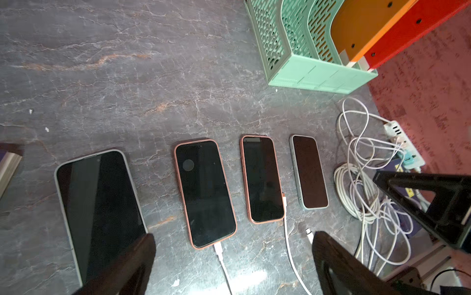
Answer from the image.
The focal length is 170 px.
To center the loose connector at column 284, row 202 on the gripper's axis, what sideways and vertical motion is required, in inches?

Right: 3.8 inches, down: 5.7 inches.

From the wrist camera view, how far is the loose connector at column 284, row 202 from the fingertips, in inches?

9.7 inches.

